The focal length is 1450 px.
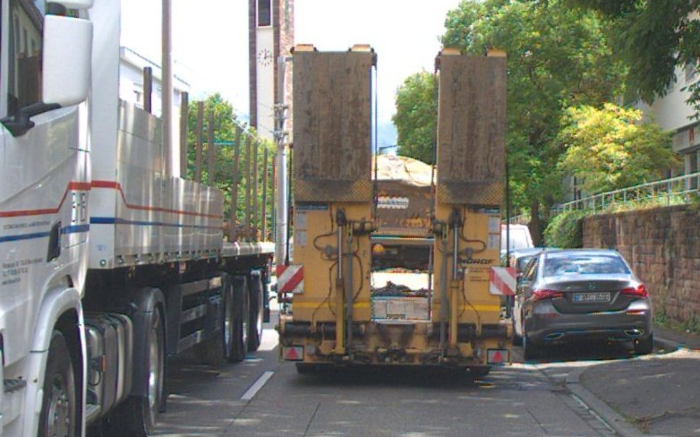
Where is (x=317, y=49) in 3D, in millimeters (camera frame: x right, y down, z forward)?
(-329, -1662, 15016)

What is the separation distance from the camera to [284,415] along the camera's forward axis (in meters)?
13.2

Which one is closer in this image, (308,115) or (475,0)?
(308,115)

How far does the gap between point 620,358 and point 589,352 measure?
999 millimetres

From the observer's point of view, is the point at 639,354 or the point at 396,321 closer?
the point at 396,321

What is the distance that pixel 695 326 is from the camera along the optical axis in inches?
845

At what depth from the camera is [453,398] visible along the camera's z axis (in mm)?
14892

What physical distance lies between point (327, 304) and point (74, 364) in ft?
23.4

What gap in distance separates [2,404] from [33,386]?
0.37 m

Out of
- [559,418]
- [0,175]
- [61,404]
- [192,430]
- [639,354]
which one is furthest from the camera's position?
[639,354]

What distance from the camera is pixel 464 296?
15.1 metres

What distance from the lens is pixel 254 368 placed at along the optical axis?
18127mm

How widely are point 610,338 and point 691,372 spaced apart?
4.05 m

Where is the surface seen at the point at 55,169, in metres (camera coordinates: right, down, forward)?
(-1.53, -0.24, 7.67)

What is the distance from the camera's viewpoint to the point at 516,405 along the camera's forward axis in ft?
46.5

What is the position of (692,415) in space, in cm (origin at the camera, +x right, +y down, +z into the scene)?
(296, 162, 1234)

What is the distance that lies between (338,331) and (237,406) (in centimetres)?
158

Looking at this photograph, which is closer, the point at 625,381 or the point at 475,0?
the point at 625,381

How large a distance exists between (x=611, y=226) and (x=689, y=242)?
7.84 meters

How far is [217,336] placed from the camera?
51.1 feet

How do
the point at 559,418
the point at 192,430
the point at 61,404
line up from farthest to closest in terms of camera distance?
the point at 559,418 → the point at 192,430 → the point at 61,404

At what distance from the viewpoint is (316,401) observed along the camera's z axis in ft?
47.0

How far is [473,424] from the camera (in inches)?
497
